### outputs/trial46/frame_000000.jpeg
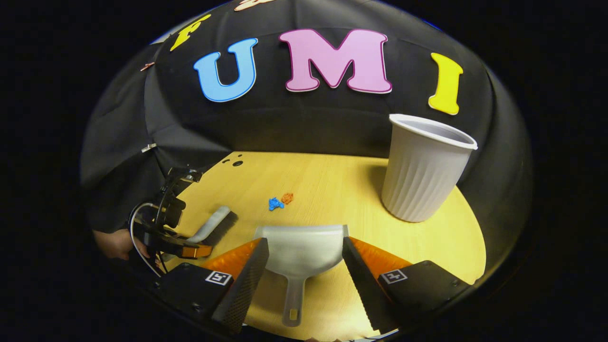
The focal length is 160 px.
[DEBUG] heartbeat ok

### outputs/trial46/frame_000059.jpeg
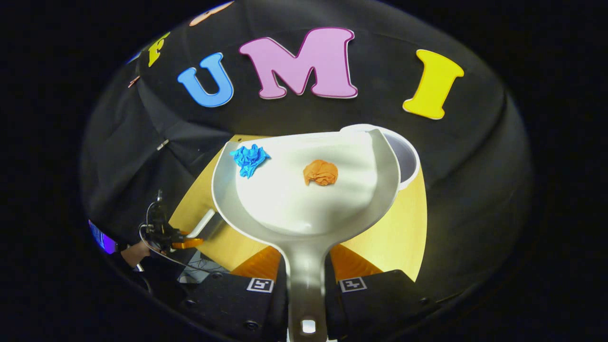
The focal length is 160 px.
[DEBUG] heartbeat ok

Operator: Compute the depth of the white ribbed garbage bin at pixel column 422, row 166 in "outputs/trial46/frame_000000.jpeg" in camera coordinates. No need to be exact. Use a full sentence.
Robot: The white ribbed garbage bin at pixel column 422, row 166 in "outputs/trial46/frame_000000.jpeg" lies at roughly 224 mm from the camera.
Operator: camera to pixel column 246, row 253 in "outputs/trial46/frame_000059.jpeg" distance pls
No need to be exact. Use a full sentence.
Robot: The camera sees pixel column 246, row 253 in "outputs/trial46/frame_000059.jpeg" at a depth of 342 mm.
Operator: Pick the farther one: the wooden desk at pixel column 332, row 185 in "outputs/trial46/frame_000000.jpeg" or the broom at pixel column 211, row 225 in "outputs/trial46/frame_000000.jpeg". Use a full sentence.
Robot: Of the pair the wooden desk at pixel column 332, row 185 in "outputs/trial46/frame_000000.jpeg" and the broom at pixel column 211, row 225 in "outputs/trial46/frame_000000.jpeg", the one farther out is the wooden desk.
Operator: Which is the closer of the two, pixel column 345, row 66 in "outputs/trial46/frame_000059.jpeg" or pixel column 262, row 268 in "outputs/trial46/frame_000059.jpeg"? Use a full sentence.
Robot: In the depth comparison of pixel column 345, row 66 in "outputs/trial46/frame_000059.jpeg" and pixel column 262, row 268 in "outputs/trial46/frame_000059.jpeg", the closer one is pixel column 262, row 268 in "outputs/trial46/frame_000059.jpeg".
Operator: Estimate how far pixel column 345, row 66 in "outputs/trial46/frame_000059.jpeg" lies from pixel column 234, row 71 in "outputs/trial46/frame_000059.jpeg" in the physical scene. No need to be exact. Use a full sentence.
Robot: Pixel column 234, row 71 in "outputs/trial46/frame_000059.jpeg" and pixel column 345, row 66 in "outputs/trial46/frame_000059.jpeg" are 367 mm apart.
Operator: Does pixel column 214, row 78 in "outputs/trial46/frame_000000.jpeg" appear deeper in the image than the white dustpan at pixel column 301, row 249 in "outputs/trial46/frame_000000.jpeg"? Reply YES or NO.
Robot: YES
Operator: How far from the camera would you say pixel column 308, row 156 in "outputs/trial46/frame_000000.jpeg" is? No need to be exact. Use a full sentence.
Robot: From where the picture was taken, pixel column 308, row 156 in "outputs/trial46/frame_000000.jpeg" is about 677 mm away.
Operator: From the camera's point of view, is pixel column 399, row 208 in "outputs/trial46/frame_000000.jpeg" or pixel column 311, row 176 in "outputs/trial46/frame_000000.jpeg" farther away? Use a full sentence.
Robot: Comparing pixel column 399, row 208 in "outputs/trial46/frame_000000.jpeg" and pixel column 311, row 176 in "outputs/trial46/frame_000000.jpeg", the more distant object is pixel column 311, row 176 in "outputs/trial46/frame_000000.jpeg".
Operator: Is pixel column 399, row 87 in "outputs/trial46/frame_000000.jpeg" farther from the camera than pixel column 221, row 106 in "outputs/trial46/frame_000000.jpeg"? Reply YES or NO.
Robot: NO
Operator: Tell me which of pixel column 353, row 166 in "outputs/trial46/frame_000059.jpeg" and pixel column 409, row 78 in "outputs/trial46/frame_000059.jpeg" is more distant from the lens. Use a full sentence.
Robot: Between pixel column 353, row 166 in "outputs/trial46/frame_000059.jpeg" and pixel column 409, row 78 in "outputs/trial46/frame_000059.jpeg", the object deeper in the scene is pixel column 409, row 78 in "outputs/trial46/frame_000059.jpeg".
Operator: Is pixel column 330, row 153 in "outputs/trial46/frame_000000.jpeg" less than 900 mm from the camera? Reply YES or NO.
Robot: YES
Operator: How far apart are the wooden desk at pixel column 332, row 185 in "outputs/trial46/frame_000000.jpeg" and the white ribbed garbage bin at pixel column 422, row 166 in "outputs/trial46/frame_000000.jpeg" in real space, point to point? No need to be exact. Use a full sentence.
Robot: The wooden desk at pixel column 332, row 185 in "outputs/trial46/frame_000000.jpeg" and the white ribbed garbage bin at pixel column 422, row 166 in "outputs/trial46/frame_000000.jpeg" are 298 mm apart.
